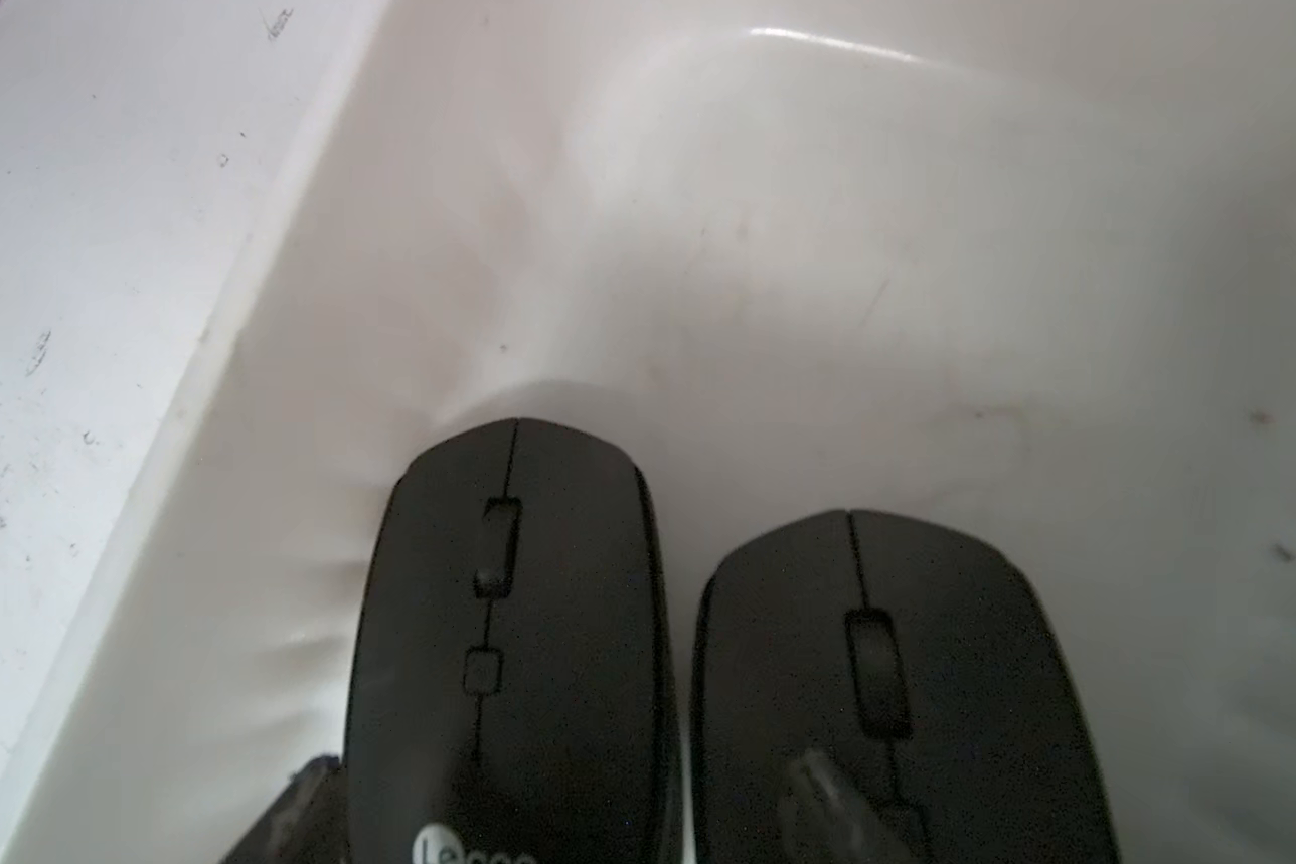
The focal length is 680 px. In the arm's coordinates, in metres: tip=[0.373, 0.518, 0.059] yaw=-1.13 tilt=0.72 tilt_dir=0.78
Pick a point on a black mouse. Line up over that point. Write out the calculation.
Black mouse: at (511, 649)
Going straight down, the gripper lands at: (588, 769)
Offset right in the image ≈ -0.014 m
Offset up in the image ≈ 0.017 m
Image right, in the arm's axes = (cos(yaw), sin(yaw)) = (cos(-1.13), sin(-1.13)) = (0.427, -0.904)
Image up, in the arm's axes = (-sin(yaw), cos(yaw)) = (0.904, 0.427)
Move = offset right × image right + offset up × image up = -0.014 × (0.427, -0.904) + 0.017 × (0.904, 0.427) = (0.009, 0.020) m
Goal = tip + move = (0.373, 0.518) + (0.009, 0.020) = (0.382, 0.538) m
Length of the move = √(0.009² + 0.020²) = 0.022 m
Lined up before moving (within 0.02 m)? 0.022 ≥ 0.02, so no
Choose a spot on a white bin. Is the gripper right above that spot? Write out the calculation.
White bin: at (859, 175)
Going straight down, the gripper lands at: (588, 769)
Offset right in the image ≈ 0.049 m
Offset up in the image ≈ 0.101 m
Image right, in the arm's axes = (cos(yaw), sin(yaw)) = (cos(-1.13), sin(-1.13)) = (0.427, -0.904)
Image up, in the arm's axes = (-sin(yaw), cos(yaw)) = (0.904, 0.427)
Move = offset right × image right + offset up × image up = 0.049 × (0.427, -0.904) + 0.101 × (0.904, 0.427) = (0.112, -0.001) m
Goal = tip + move = (0.373, 0.518) + (0.112, -0.001) = (0.485, 0.517) m
Length of the move = √(0.112² + (-0.001)²) = 0.112 m
Lined up (within 0.02 m)? 0.112 ≥ 0.02, so no
